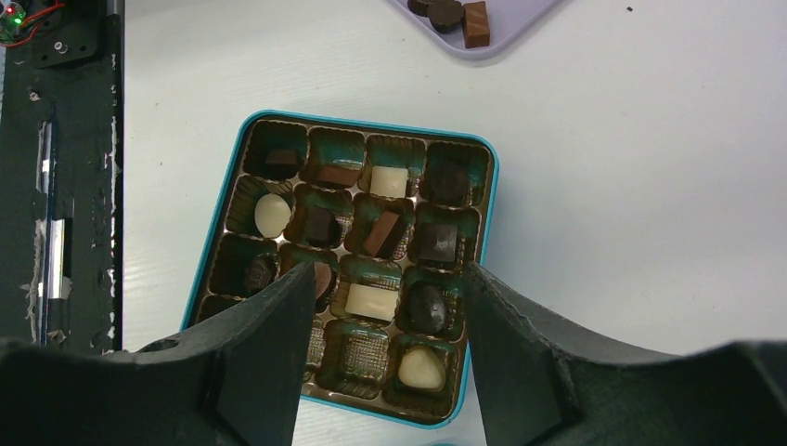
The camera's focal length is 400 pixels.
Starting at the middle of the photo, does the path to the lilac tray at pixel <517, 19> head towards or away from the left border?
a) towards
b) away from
b
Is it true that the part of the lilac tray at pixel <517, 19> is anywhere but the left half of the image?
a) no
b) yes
b
